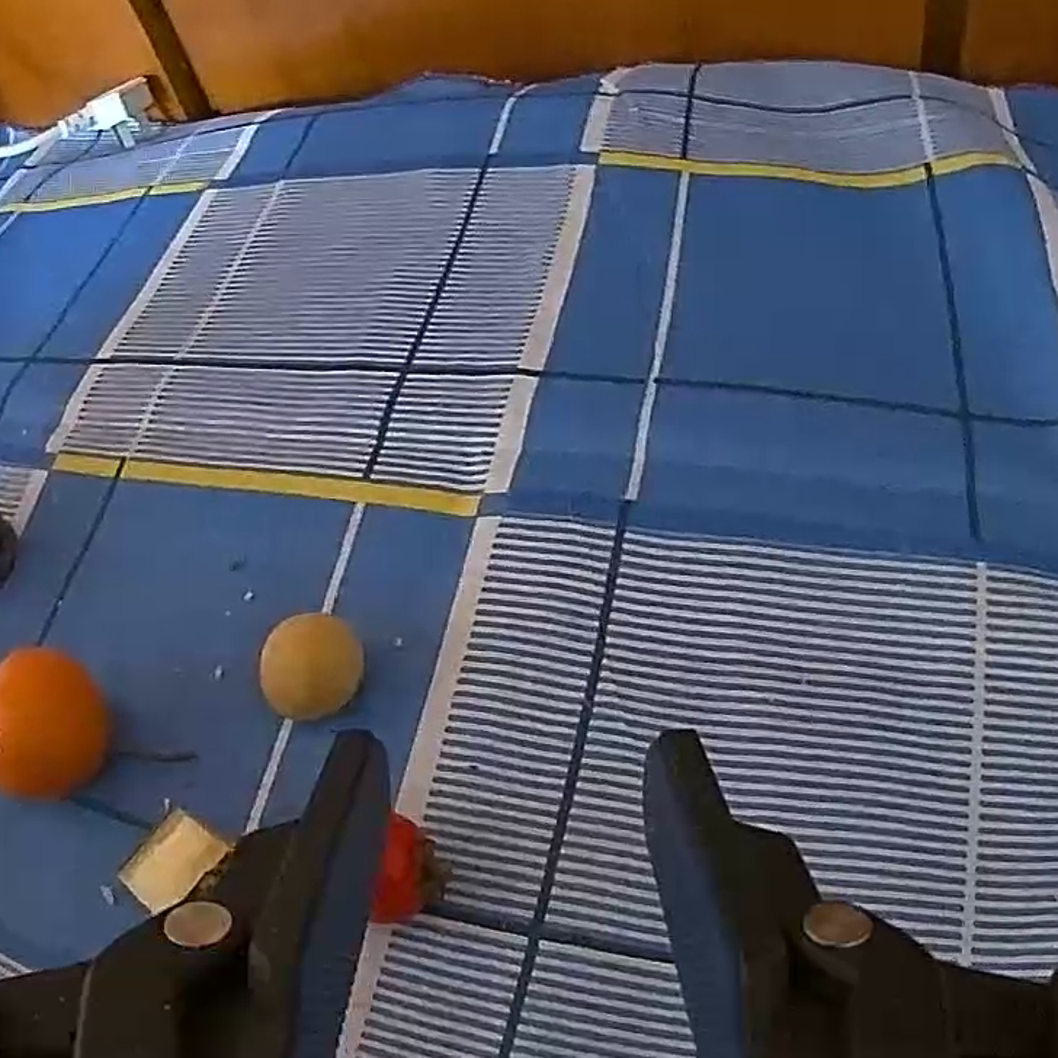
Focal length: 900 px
For a two-finger grasp, how wide is the tan ball seen at (x=313, y=663)? Roughly is fine.
=> 3 cm
Let me know the depth of the red fruit seen at (x=407, y=868). Roughly is fine.
=> 18 cm
Which of these is closer to the viewer: the cloth seen at (x=970, y=446) or the pale chunk seen at (x=170, y=859)?
=> the pale chunk
